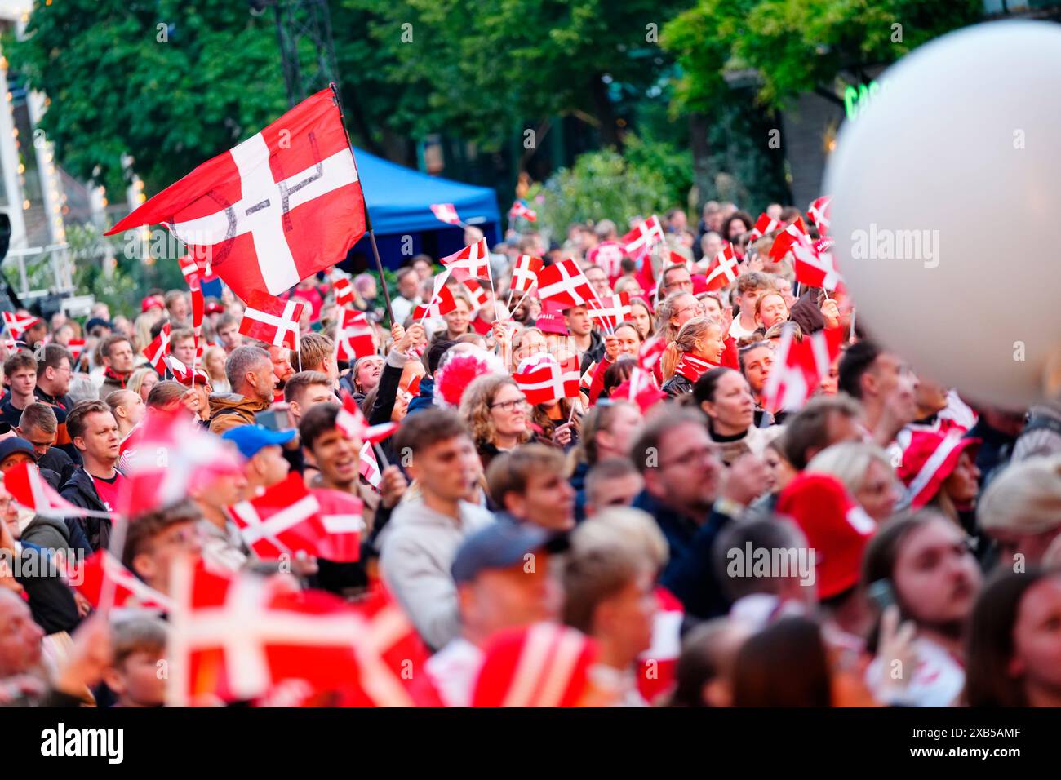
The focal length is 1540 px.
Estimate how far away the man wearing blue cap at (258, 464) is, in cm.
627.0
